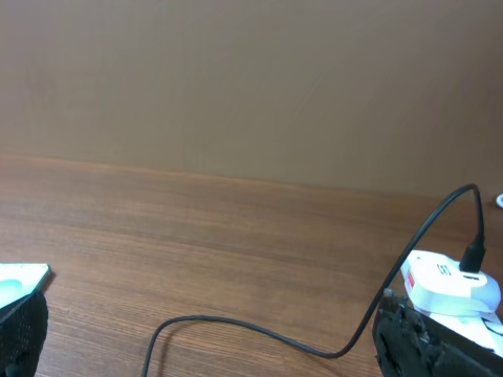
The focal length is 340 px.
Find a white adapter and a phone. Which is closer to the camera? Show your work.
White adapter: pixel (449, 292), depth ≈ 29.5 cm
Phone: pixel (11, 281), depth ≈ 36.2 cm
Comparison: 29.5 < 36.2
Closer: white adapter
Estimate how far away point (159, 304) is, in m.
0.350
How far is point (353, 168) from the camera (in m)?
0.585
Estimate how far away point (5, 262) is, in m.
0.406
